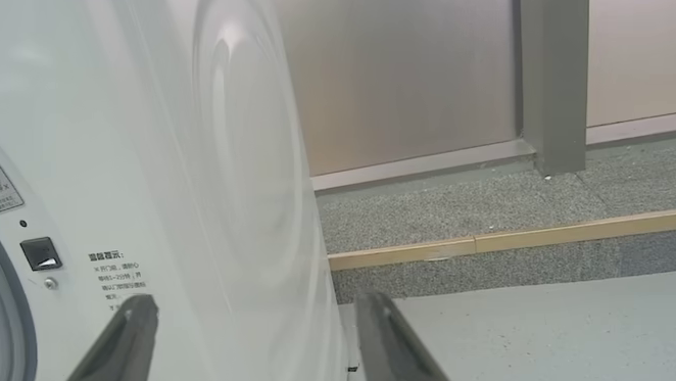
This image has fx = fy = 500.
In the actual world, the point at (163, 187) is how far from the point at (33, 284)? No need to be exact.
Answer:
About 13 centimetres.
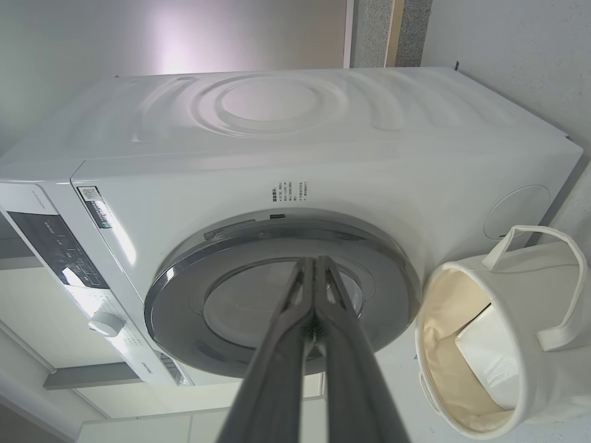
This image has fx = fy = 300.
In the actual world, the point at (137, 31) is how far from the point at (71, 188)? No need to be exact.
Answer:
About 95 centimetres.
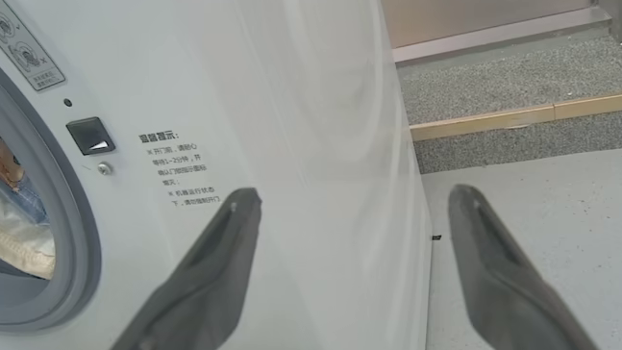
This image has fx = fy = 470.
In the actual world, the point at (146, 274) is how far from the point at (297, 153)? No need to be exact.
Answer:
About 14 centimetres.
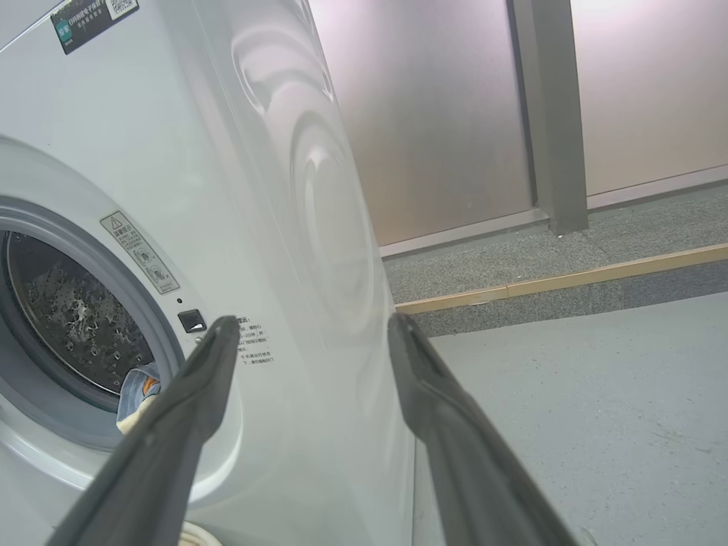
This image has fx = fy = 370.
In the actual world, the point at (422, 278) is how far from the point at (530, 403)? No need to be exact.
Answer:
About 42 centimetres.
